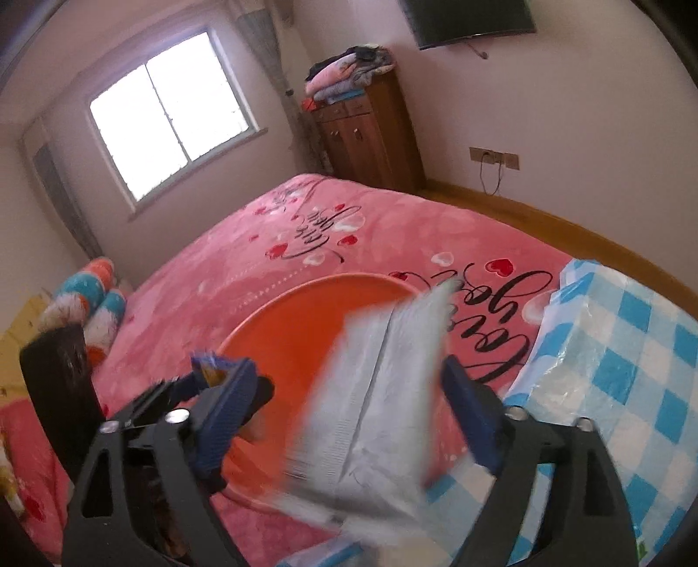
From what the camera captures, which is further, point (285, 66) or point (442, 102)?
point (285, 66)

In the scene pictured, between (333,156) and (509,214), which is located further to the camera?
(333,156)

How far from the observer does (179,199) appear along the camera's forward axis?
205.3 cm

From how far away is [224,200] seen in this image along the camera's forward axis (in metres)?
2.285

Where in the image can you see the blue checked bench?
[628,367]

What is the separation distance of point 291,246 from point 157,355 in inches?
23.60

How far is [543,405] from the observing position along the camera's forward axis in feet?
0.676

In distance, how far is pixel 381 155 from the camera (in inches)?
68.10

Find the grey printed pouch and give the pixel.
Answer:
[375, 401]

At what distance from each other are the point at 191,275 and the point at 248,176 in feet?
5.391

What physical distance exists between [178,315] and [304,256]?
0.538 metres

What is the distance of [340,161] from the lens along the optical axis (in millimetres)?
2239

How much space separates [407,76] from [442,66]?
1.050 feet

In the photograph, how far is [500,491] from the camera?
36mm

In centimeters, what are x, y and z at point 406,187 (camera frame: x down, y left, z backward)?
(-76.9, -41.6, -190.4)

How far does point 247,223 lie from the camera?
4.105ft

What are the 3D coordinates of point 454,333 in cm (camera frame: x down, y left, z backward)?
(7.6, -17.6, -43.5)

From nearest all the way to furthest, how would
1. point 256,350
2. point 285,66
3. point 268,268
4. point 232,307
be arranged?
point 256,350
point 232,307
point 268,268
point 285,66

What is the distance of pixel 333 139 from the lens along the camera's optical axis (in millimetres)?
2075
